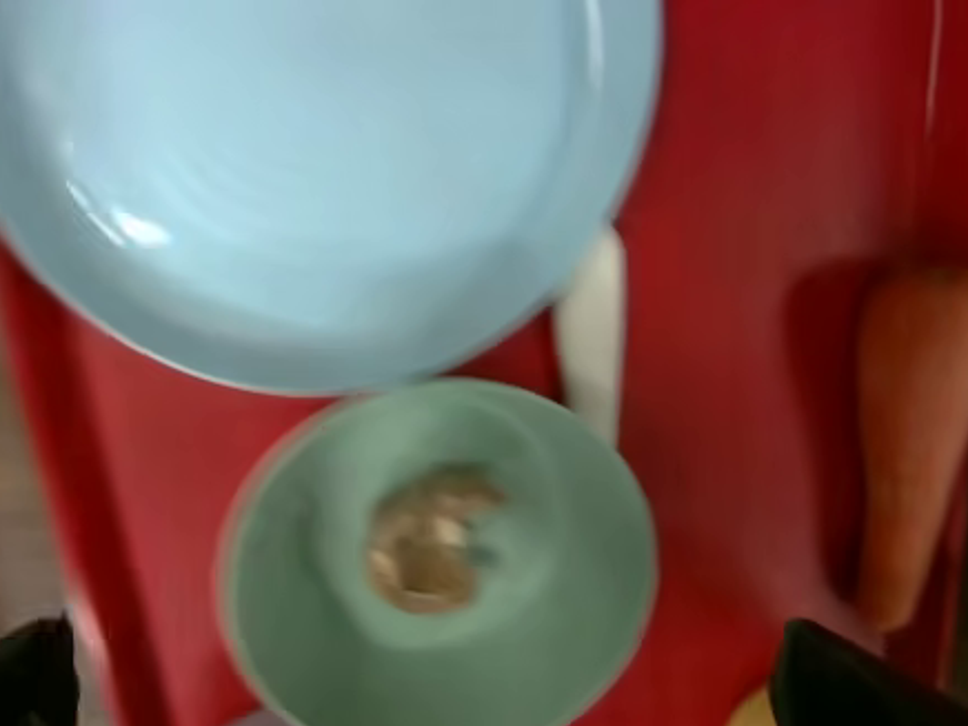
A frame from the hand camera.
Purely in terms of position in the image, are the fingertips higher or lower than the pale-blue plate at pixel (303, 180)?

lower

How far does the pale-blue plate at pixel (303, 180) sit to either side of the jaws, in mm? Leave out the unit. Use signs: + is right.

-36

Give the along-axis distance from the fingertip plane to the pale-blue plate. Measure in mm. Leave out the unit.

143

